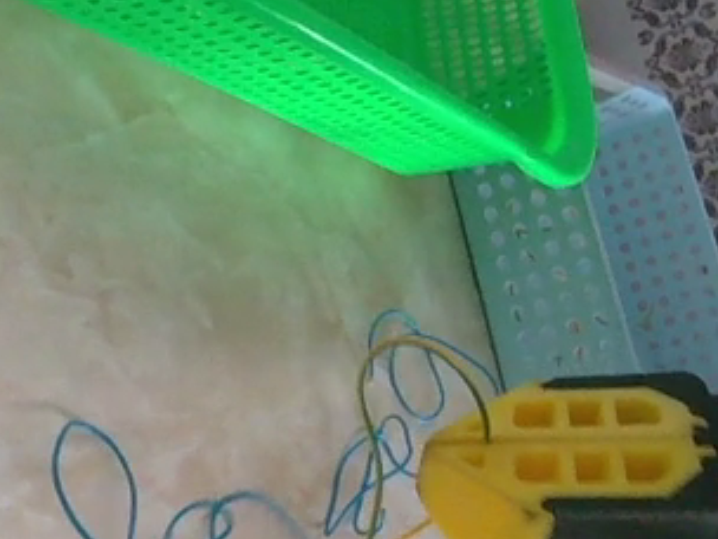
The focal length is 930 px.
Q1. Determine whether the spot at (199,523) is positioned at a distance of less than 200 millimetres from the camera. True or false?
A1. false

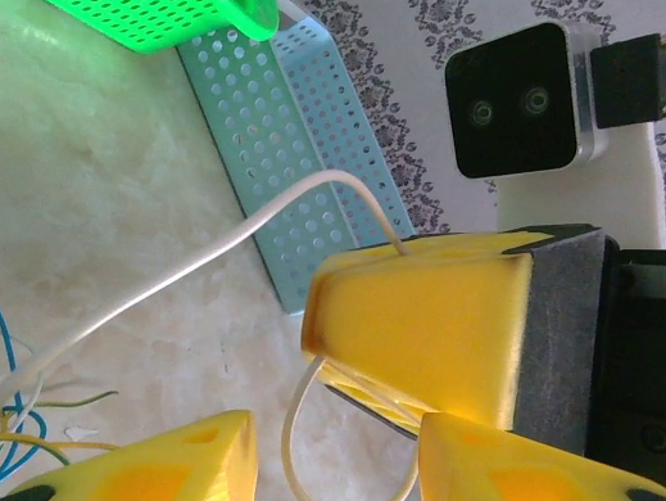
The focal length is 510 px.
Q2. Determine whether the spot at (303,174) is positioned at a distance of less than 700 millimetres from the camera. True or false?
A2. true

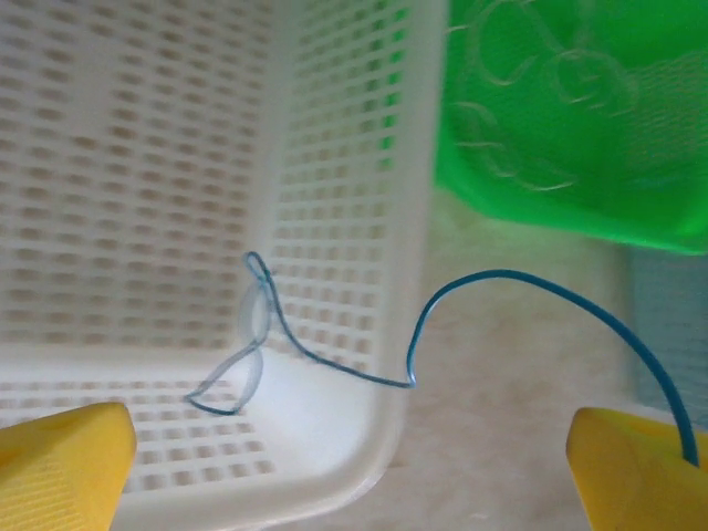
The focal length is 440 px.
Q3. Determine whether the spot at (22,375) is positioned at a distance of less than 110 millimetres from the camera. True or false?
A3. false

